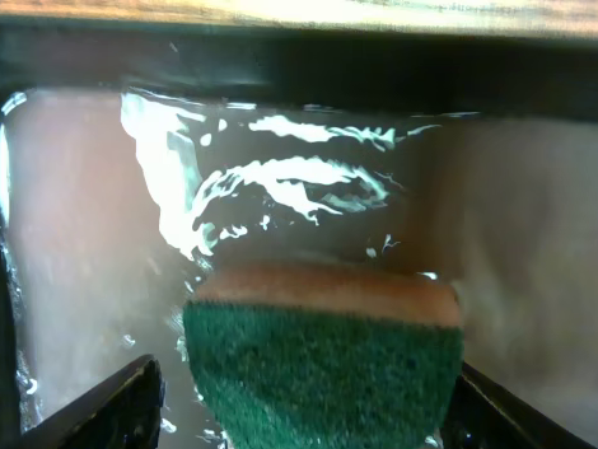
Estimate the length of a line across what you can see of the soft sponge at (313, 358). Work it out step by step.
True size ~ 5.5 cm
Edges: (188, 358), (462, 358)
Size in the image = 462 - 188 = 274 px
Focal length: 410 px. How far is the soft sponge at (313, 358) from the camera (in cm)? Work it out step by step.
Distance from the camera = focal length * true size / size in the image = 410 * 5.5 / 274 = 8.2 cm
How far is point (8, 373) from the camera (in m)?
0.12
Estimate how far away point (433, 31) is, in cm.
8.6
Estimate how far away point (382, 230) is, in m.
0.10
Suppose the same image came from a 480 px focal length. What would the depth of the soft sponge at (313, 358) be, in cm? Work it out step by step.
Distance from the camera = focal length * true size / size in the image = 480 * 5.5 / 274 = 9.6 cm
